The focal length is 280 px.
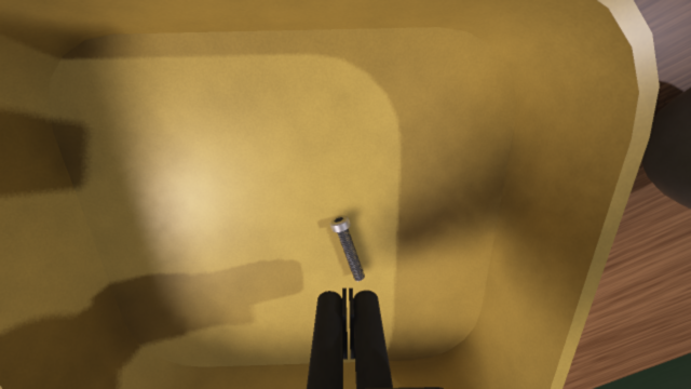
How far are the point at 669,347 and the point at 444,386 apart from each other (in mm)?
151

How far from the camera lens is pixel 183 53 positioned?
0.110 m

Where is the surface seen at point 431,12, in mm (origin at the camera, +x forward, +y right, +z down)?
(89, 28, -58)

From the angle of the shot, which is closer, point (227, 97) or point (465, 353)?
point (227, 97)

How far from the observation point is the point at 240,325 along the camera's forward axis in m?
0.158

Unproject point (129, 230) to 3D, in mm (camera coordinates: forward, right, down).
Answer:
(136, -107, 18)

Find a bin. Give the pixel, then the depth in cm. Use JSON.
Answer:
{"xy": [285, 134], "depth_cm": 12.2}

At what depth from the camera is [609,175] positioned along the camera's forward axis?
79 mm

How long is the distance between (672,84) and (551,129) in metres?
0.074

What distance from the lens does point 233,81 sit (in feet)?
0.375

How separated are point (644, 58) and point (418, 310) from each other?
0.448ft

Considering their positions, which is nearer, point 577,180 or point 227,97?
point 577,180

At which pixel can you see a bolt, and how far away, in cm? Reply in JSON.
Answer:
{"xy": [348, 245], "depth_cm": 13.3}

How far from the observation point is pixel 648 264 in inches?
5.98

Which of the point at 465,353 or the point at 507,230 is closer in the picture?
the point at 507,230

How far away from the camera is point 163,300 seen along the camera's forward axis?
15.1cm

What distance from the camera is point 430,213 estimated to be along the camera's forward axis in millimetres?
136

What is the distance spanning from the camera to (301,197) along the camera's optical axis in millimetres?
132

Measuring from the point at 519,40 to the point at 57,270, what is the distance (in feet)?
0.676
